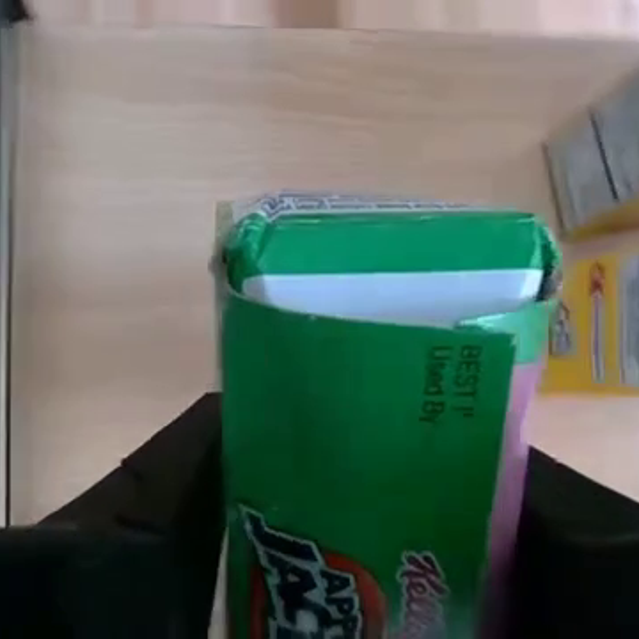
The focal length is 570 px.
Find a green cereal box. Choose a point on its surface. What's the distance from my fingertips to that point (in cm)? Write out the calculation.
Where the fingertips would meet: pixel (331, 417), depth ≈ 10.9 cm
Green cereal box: pixel (380, 426), depth ≈ 6.2 cm
Ahead = object depth − fingertip depth = 6.2 − 10.9 = -4.7 cm
Right of the fingertips ≈ 0.1 cm
Down from the fingertips ≈ -0.7 cm
Total distance = √(ahead² + right² + down²) = √((-4.7)² + 0.1² + (-0.7)²) = 4.8 cm
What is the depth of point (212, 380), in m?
0.212
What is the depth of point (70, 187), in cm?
21.4
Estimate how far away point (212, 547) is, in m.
0.076
